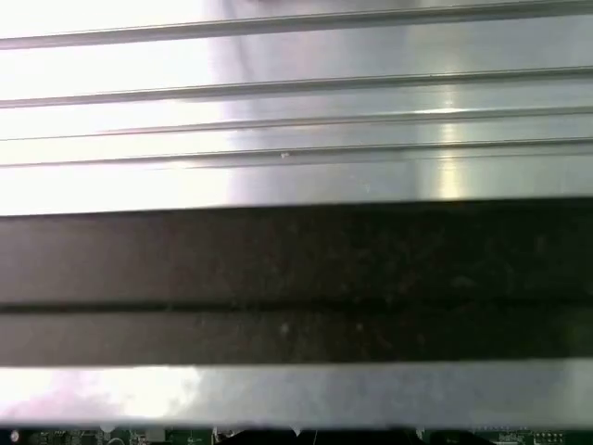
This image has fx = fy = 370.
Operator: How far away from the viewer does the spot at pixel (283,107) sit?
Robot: roughly 194 mm
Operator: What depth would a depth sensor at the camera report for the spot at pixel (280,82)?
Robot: roughly 192 mm
